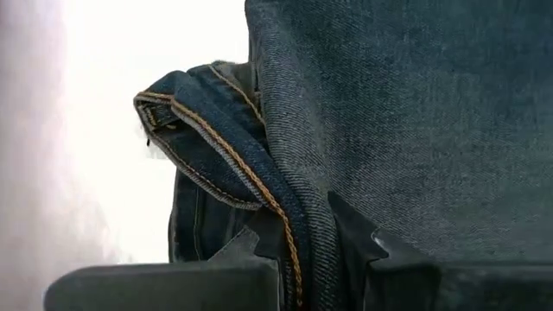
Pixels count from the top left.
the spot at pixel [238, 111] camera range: 10.4 centimetres
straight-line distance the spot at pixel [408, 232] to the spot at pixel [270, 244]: 10.0 centimetres
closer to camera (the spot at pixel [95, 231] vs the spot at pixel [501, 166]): The spot at pixel [501, 166]
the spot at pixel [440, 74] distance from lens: 15.8 centimetres
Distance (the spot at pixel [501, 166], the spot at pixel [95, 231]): 28.9 centimetres
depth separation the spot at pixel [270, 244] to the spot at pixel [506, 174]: 9.1 centimetres
